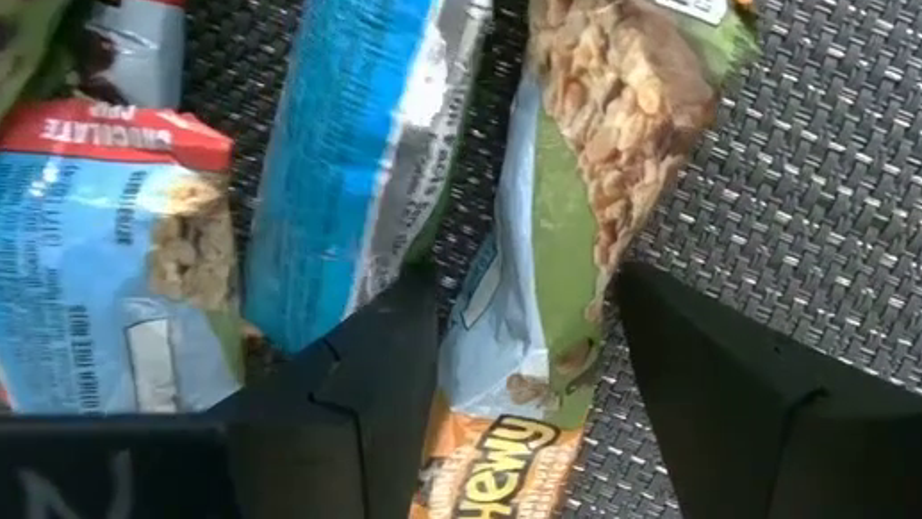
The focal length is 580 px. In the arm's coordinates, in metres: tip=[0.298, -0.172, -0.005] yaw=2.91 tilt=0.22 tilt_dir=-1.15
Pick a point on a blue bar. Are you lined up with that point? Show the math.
Blue bar: pixel (377, 74)
Where the gripper would land: (542, 295)
Gap right in the image: about -0.023 m
Gap up in the image: about 0.040 m
Image right, in the arm's axes = (cos(yaw), sin(yaw)) = (cos(2.91), sin(2.91)) = (-0.973, 0.230)
Image up, in the arm's axes = (-sin(yaw), cos(yaw)) = (-0.230, -0.973)
Move = gap right * image right + gap up * image up = -0.023 * (-0.973, 0.230) + 0.040 * (-0.230, -0.973) = (0.013, -0.044) m
Goal = tip + move = (0.298, -0.172) + (0.013, -0.044) = (0.311, -0.216) m
Length of the move = sqrt(0.013^2 + (-0.044)^2) = 0.046 m
Lined up (within 0.02 m)? 0.046 >= 0.02, so no
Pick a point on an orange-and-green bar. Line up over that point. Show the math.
Orange-and-green bar: pixel (609, 109)
Where the gripper would land: (542, 295)
Gap right in the image: about 0.009 m
Gap up in the image: about 0.035 m
Image right, in the arm's axes = (cos(yaw), sin(yaw)) = (cos(2.91), sin(2.91)) = (-0.973, 0.230)
Image up, in the arm's axes = (-sin(yaw), cos(yaw)) = (-0.230, -0.973)
Move = gap right * image right + gap up * image up = 0.009 * (-0.973, 0.230) + 0.035 * (-0.230, -0.973) = (-0.017, -0.032) m
Goal = tip + move = (0.298, -0.172) + (-0.017, -0.032) = (0.281, -0.204) m
Length of the move = sqrt((-0.017)^2 + (-0.032)^2) = 0.036 m
Lined up to begin with (within 0.02 m)? 0.036 >= 0.02, so no
